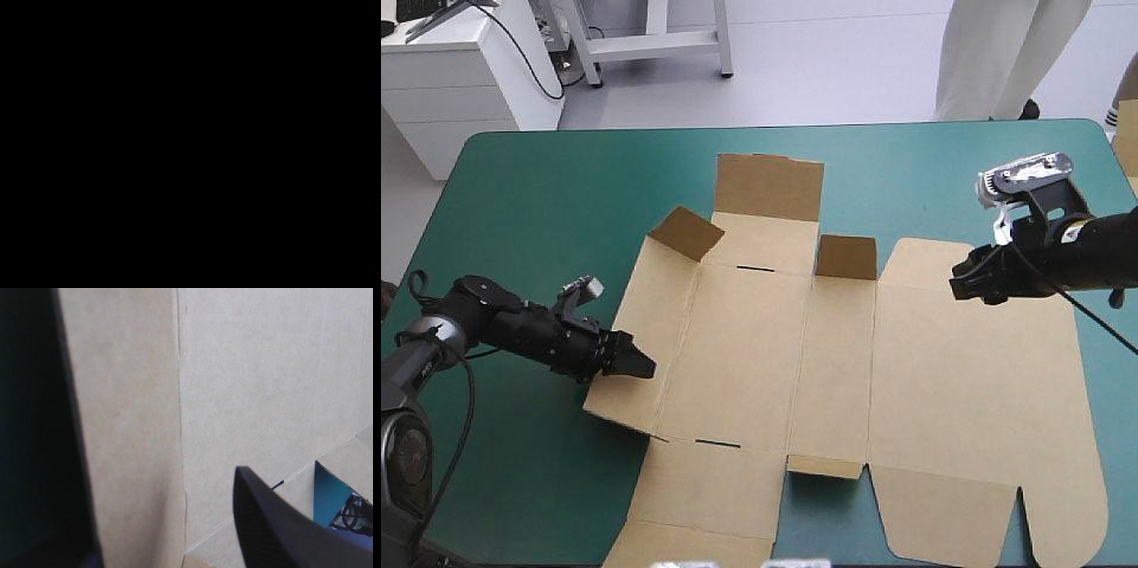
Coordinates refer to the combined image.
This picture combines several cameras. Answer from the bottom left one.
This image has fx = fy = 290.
Where do I need to move, side to side and up and down, to be pointing at the board @ x=244, y=375 (cm)? No need to be exact. Spell it out.

Four centimetres right, two centimetres up

how much further does the gripper need to advance to be level with the board @ x=244, y=375
(Unit: cm) No need to be exact. Spell it out.

Ten centimetres

